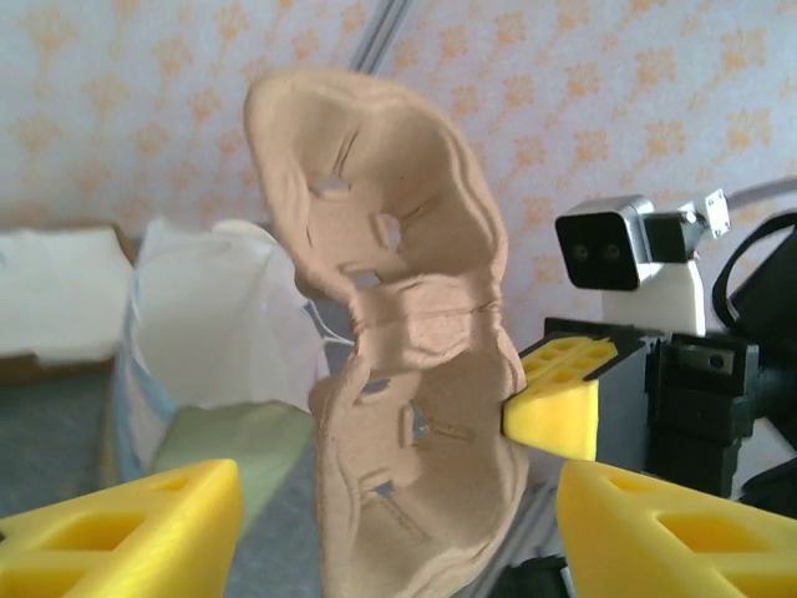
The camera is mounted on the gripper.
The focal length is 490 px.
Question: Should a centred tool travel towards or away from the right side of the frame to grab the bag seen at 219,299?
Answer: Away from

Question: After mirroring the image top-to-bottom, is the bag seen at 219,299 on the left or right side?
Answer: Left

